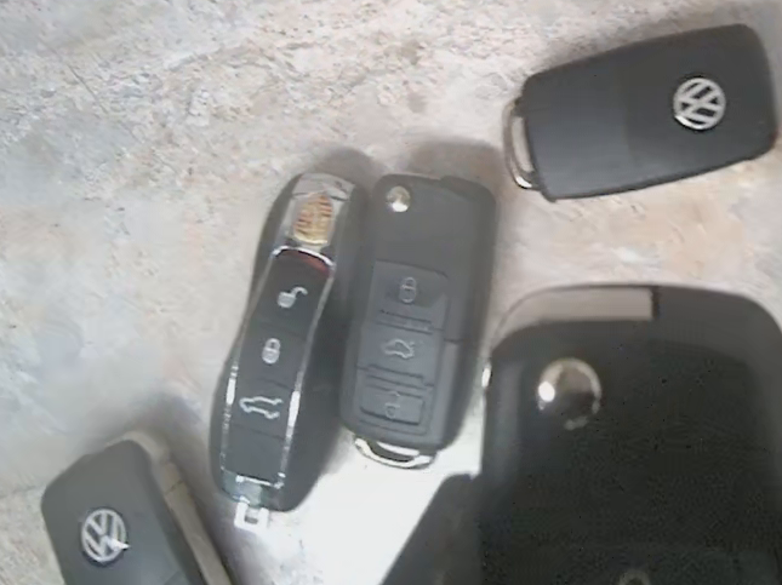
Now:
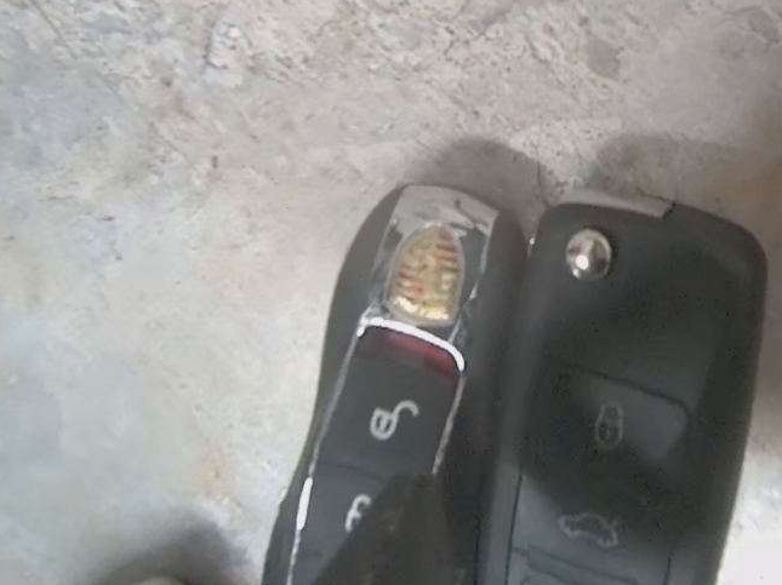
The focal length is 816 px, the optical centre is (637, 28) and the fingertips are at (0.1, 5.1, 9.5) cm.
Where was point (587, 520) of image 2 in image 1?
[396, 343]
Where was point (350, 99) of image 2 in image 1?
[274, 130]
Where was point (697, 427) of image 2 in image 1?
[456, 287]
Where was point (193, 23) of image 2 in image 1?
[180, 90]
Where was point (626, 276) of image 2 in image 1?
[419, 211]
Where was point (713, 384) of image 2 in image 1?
[465, 263]
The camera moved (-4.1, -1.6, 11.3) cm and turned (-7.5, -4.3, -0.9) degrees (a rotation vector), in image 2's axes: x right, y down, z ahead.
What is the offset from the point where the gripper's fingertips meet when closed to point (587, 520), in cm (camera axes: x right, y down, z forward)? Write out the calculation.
In image 1: (396, 343)
Lens distortion: small
Without the rotation = (396, 343) rotated by (7.5, 4.3, 0.9) degrees = (466, 218)
Disparity in y = 218 − 520 = -302 px
Pixels from centre = 218 − 28 = 190 px
Depth = (focal length × move down − pixels from centre × move ahead) ÷ disparity = (816 × (-1.6) − 190 × 11.3) ÷ (-302) = (-1305.6 − 2147) ÷ (-302) = -3452.6 ÷ (-302) = 11.4 cm
Right of the camera ≈ -0.7 cm
Down from the camera ≈ 6.4 cm
Offset = (right, down, depth) − fingertips = (-0.7, 6.4, 11.4) − (0.1, 5.1, 9.5) = (-0.8, 1.3, 1.9) cm
Between the fingers? no
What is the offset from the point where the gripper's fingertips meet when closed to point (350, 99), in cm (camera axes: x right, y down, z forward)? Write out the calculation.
In image 1: (274, 130)
Lens distortion: small
Without the rotation = (274, 130) rotated by (7.5, 4.3, 0.9) degrees = (347, 16)
Disparity in y = 16 − 99 = -83 px
Pixels from centre = 16 − 28 = -12 px
Depth = (focal length × move down − pixels from centre × move ahead) ÷ disparity = (816 × (-1.6) − (-12) × 11.3) ÷ (-83) = (-1305.6 − (-135.6)) ÷ (-83) = -1170 ÷ (-83) = 14.1 cm
Right of the camera = (x − centre x) × depth ÷ focal length = (350 − 637) × 14.1 ÷ 816 = -5.0 cm
Down from the camera = (y − centre y) × depth ÷ focal length = (99 − 28) × 14.1 ÷ 816 = 1.2 cm
Offset = (right, down, depth) − fingertips = (-5.0, 1.2, 14.1) − (0.1, 5.1, 9.5) = (-5.1, -3.9, 4.6) cm
Between the fingers? no
